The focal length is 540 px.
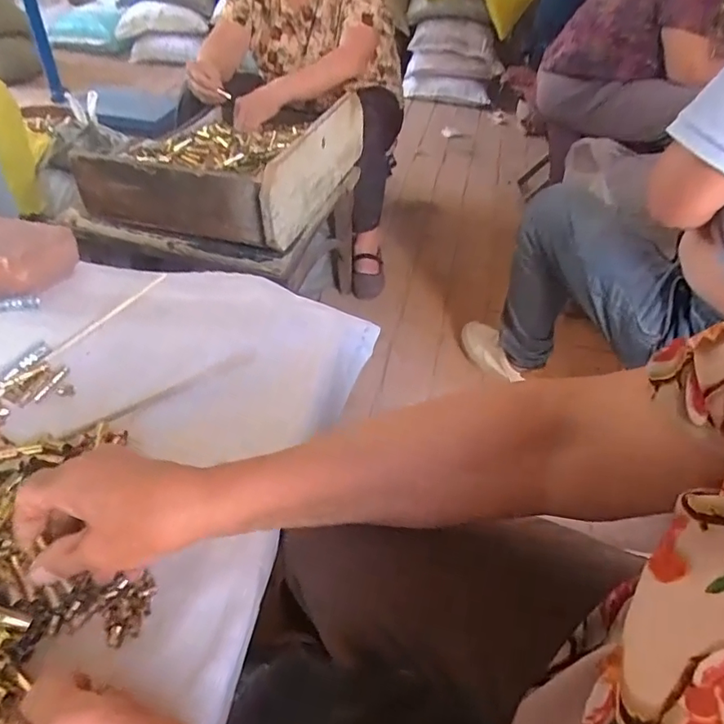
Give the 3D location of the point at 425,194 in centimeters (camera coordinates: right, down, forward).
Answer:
(26.3, -68.6, 218.9)

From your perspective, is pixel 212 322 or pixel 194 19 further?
pixel 194 19

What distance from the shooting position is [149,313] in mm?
540

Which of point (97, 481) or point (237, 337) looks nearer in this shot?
point (97, 481)

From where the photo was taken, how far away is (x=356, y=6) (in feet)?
3.856

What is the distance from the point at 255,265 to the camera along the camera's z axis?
90.3 centimetres

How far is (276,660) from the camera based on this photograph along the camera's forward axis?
48.0 cm

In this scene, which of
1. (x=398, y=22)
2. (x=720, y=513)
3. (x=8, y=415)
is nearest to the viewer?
(x=720, y=513)

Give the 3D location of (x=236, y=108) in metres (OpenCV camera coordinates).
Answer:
(-0.264, -0.534, 1.143)

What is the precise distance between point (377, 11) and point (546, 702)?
133.9 centimetres

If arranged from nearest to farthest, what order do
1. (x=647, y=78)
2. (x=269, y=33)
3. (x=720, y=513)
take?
(x=720, y=513)
(x=269, y=33)
(x=647, y=78)

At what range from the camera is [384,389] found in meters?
1.382

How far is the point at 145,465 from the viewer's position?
322 mm

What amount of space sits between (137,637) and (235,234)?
26.89 inches

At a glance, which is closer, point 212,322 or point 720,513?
point 720,513

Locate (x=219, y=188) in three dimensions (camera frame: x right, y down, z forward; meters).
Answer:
(-0.222, -0.270, 0.845)

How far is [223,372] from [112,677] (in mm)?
231

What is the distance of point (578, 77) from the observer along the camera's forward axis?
153.9 centimetres

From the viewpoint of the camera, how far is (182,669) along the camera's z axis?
32.8 centimetres

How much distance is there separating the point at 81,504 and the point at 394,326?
1.173 meters

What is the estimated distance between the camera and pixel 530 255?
36.86 inches

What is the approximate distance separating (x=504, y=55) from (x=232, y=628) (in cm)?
257.4

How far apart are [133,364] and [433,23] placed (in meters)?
2.388
